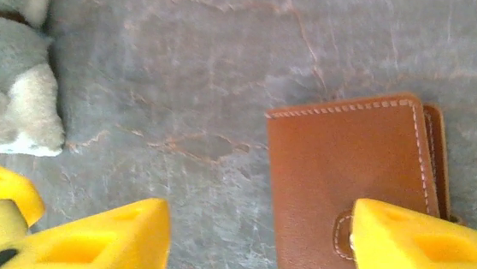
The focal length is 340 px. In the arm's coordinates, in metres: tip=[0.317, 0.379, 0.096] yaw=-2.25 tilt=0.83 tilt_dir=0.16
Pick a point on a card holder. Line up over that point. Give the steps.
Card holder: at (338, 153)
Spot straight below the gripper: (338, 185)
Offset right in the image ≈ 0.000 m
Offset up in the image ≈ 0.013 m
Image right, in the arm's axes = (cos(yaw), sin(yaw)) = (cos(-2.25), sin(-2.25)) = (-0.628, -0.778)
Image up, in the arm's axes = (-sin(yaw), cos(yaw)) = (0.778, -0.628)
Move = offset right · image right + offset up · image up = 0.000 · (-0.628, -0.778) + 0.013 · (0.778, -0.628) = (0.010, -0.008) m
New position = tip + move = (0.317, 0.379) + (0.010, -0.008) = (0.327, 0.371) m
Distance to move = √(0.010² + (-0.008)²) = 0.013 m
Lined up before the move (within 0.02 m)? 0.013 < 0.02, so yes
